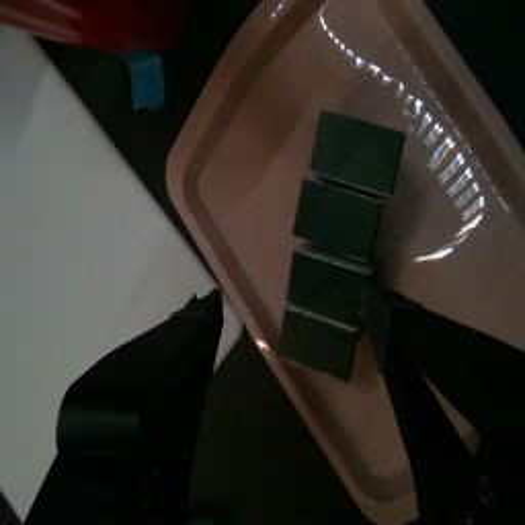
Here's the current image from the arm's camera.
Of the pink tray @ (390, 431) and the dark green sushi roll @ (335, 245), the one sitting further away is the pink tray.
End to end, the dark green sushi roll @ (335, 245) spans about 37 millimeters.
